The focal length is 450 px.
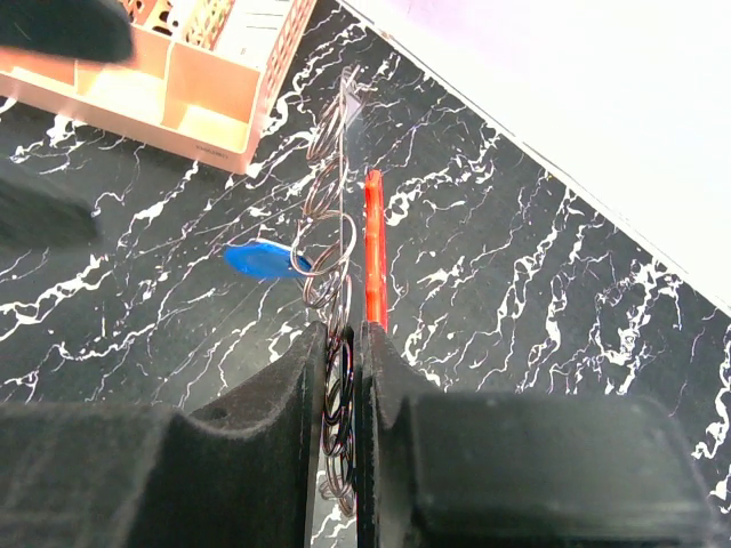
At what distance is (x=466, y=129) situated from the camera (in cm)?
55.1

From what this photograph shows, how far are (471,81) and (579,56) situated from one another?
13.2cm

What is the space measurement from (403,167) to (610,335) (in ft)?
0.995

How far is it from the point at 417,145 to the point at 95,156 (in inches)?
13.46

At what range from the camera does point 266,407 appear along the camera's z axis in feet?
0.253

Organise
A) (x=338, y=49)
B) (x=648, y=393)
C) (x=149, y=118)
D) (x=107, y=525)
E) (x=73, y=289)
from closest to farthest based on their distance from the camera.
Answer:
(x=107, y=525)
(x=73, y=289)
(x=149, y=118)
(x=648, y=393)
(x=338, y=49)

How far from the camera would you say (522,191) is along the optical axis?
1.777 feet

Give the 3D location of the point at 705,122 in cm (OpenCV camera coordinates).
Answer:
(34.1, -15.6, 44.7)

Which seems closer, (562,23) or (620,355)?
(562,23)

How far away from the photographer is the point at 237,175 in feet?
1.534

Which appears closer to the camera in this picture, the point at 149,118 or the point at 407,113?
the point at 149,118

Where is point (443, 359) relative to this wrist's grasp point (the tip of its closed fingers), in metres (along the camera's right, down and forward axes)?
(0.087, 0.065, 0.307)

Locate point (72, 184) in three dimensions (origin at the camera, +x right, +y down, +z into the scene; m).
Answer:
(-0.283, -0.091, 0.428)

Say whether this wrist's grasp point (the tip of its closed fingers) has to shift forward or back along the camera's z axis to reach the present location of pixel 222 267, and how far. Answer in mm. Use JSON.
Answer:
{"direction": "forward", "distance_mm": 286}

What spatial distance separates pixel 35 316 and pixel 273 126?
11.58 inches

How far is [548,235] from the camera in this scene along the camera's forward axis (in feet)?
1.739

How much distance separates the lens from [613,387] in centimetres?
48.8

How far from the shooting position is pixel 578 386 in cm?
47.9

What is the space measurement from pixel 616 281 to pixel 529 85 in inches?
10.03

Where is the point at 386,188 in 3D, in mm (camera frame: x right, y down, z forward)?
(23, -100, 503)

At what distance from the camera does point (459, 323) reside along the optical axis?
47.2 centimetres

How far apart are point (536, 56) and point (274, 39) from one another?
0.288m

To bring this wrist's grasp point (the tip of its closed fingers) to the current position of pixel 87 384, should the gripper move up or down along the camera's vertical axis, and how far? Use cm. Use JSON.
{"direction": "down", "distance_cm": 7.4}

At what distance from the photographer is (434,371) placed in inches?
17.73

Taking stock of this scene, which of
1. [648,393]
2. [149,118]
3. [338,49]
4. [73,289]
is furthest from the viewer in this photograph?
[338,49]

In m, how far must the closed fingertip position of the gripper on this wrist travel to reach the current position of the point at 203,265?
0.321

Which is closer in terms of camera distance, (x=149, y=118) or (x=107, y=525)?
(x=107, y=525)
